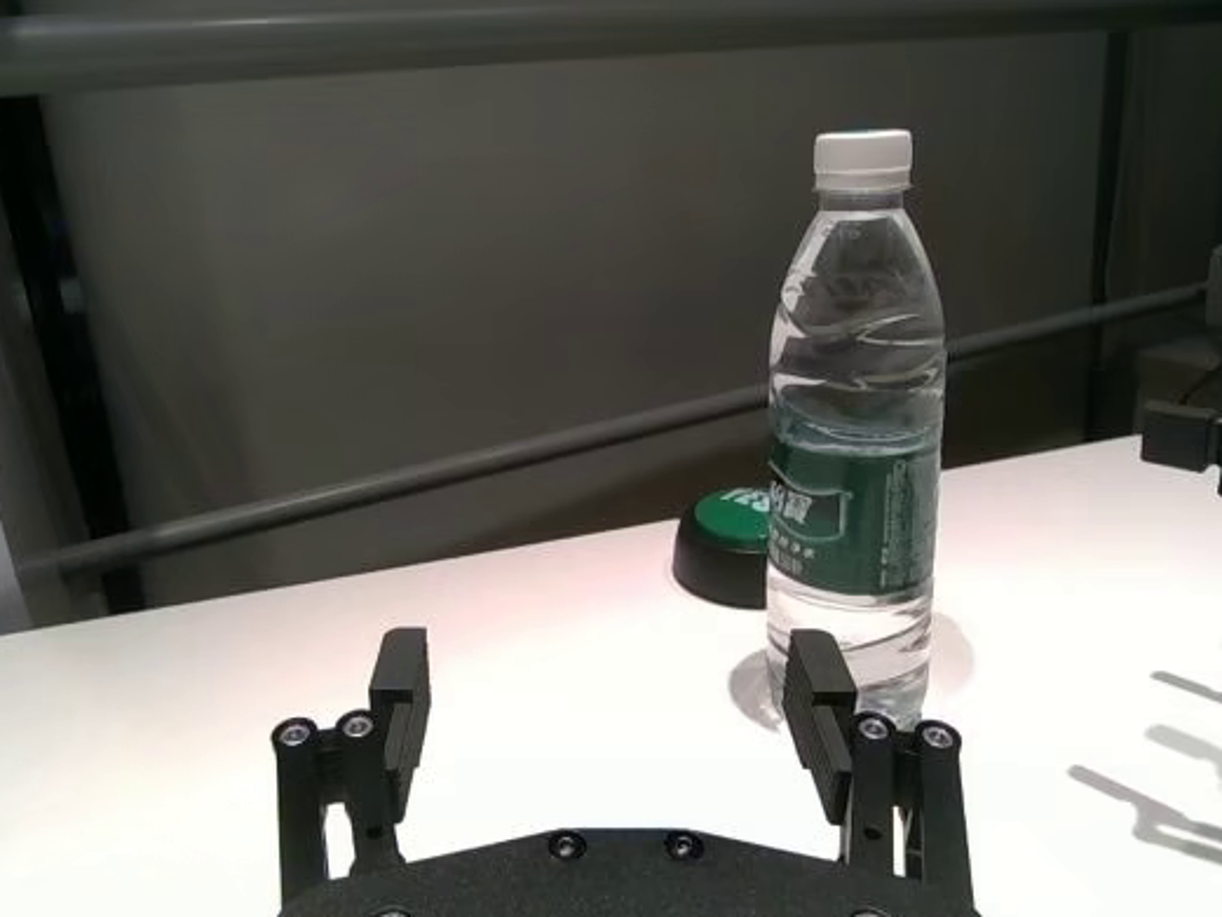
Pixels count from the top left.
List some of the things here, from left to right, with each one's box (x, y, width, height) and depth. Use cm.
green and black button: [673, 488, 96, 122], 45.8 cm
clear plastic water bottle: [767, 131, 178, 596], 30.6 cm

